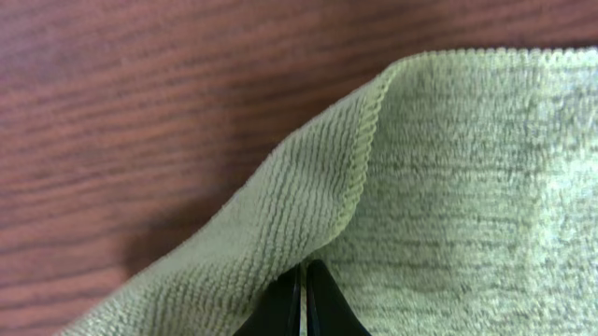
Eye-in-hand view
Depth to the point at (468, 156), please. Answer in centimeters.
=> Approximately 9.1 cm.
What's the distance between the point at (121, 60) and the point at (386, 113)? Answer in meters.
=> It's about 0.092 m.
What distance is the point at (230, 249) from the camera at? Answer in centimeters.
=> Close to 8.5 cm.
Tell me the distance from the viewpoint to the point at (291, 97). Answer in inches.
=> It's roughly 3.9 in from the lens.
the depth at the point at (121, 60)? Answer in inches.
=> 4.2 in or so.
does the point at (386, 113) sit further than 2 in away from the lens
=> yes
